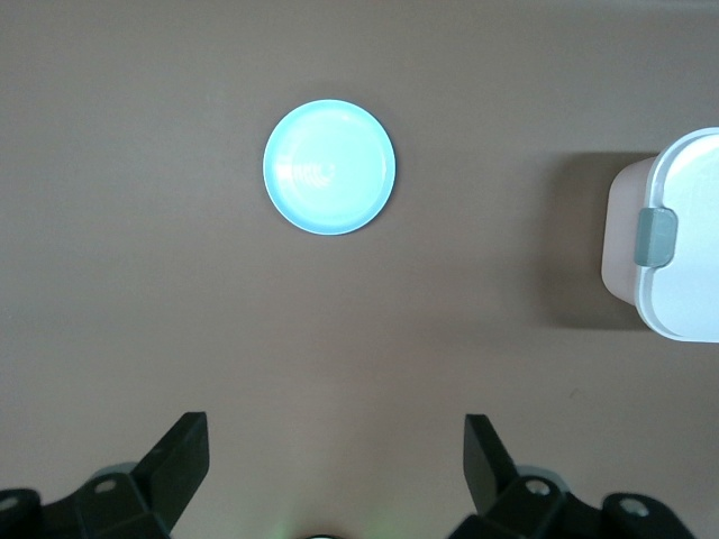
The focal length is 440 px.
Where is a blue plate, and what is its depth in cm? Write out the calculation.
Position in the image: (328, 167)
Opposite edges: (329, 100), (329, 234)
Size in pixels = 234 - 100 = 134 px
Actual size ≈ 18.4 cm
Depth = focal length * actual size / size in pixels = 440 * 18.4 / 134 = 60.4 cm
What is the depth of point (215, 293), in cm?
65.9
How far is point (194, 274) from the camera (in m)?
0.655
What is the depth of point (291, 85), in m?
0.610
